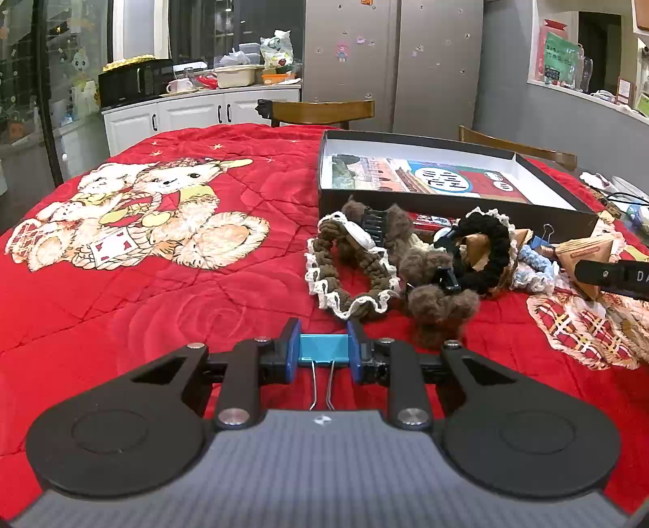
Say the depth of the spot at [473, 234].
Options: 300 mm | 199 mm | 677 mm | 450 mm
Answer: 199 mm
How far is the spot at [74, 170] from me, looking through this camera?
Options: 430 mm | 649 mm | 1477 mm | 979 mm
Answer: 1477 mm
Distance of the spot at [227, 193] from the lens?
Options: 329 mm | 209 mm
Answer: 329 mm
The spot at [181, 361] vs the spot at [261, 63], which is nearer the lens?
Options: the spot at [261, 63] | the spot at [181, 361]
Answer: the spot at [181, 361]
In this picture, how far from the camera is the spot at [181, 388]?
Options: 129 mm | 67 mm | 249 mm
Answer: 67 mm
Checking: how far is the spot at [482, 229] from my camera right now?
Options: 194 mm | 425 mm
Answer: 194 mm
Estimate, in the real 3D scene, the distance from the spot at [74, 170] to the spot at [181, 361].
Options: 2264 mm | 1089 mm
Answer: 2264 mm
